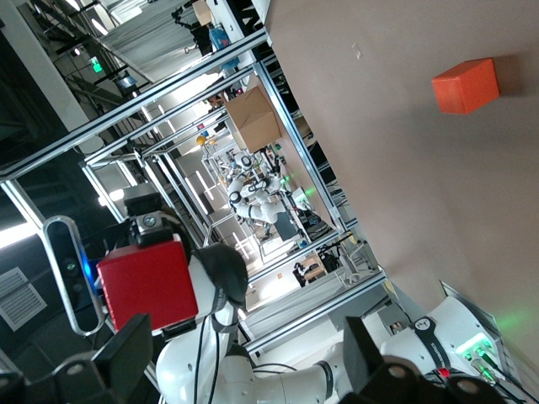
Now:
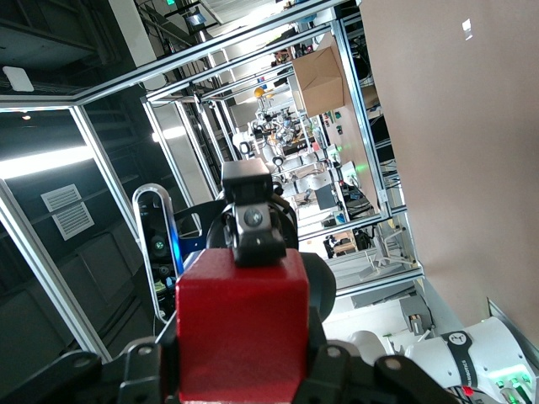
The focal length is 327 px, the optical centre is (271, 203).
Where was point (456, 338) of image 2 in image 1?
[421, 324]
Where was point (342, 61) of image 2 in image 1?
[270, 98]
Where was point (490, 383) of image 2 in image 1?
[460, 358]
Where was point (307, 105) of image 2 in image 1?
[247, 142]
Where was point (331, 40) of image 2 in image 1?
[256, 80]
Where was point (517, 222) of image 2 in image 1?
[439, 203]
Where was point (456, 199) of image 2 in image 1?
[391, 197]
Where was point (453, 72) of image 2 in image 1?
[357, 87]
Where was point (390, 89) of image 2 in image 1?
[314, 113]
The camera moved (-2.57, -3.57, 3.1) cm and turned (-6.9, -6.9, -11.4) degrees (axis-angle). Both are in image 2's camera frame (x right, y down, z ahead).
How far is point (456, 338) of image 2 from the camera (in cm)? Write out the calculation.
Same point in image 1: (421, 324)
Lens distortion: small
Without the rotation = (421, 324) rotated by (6.9, 6.9, 11.4) degrees = (439, 318)
Disparity in y = 318 − 338 = -20 px
Pixels from centre = 318 − 203 = 115 px
Depth = (focal length × move down − pixels from centre × move ahead) ÷ disparity = (327 × (-3.57) − 115 × 3.1) ÷ (-20) = (-1167.39 − 356.5) ÷ (-20) = -1523.89 ÷ (-20) = 76.2 cm
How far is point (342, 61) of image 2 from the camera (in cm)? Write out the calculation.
Same point in image 1: (270, 98)
Lens distortion: small
Without the rotation = (270, 98) rotated by (6.9, 6.9, 11.4) degrees = (336, 57)
Disparity in x = 336 − 342 = -6 px, too small to triangulate
Depth by eye ≈ 179.3 cm
